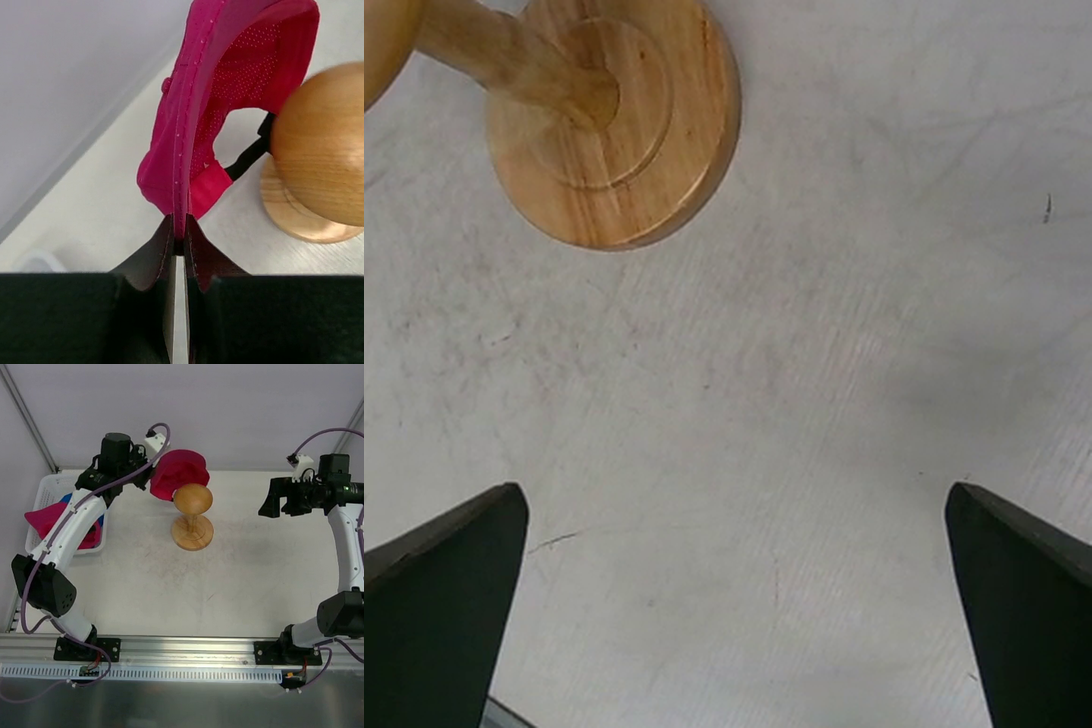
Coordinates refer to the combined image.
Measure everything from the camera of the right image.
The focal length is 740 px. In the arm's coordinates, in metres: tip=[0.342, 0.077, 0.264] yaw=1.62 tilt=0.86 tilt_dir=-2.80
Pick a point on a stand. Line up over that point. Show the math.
Stand: pixel (607, 109)
Spot straight below the gripper: (891, 422)
Offset right in the picture ≈ -0.148 m
Offset up in the picture ≈ 0.167 m
Picture right, in the arm's axes = (cos(yaw), sin(yaw)) = (cos(1.62), sin(1.62)) = (-0.049, 0.999)
Picture up, in the arm's axes = (-sin(yaw), cos(yaw)) = (-0.999, -0.049)
Move = offset right · picture right + offset up · picture up = -0.148 · (-0.049, 0.999) + 0.167 · (-0.999, -0.049) = (-0.160, -0.156) m
Target = tip + move = (0.342, 0.077) + (-0.160, -0.156) = (0.182, -0.079) m
Length of the move = √((-0.160)² + (-0.156)²) = 0.223 m
Lined up already (within 0.02 m)? 0.223 ≥ 0.02, so no
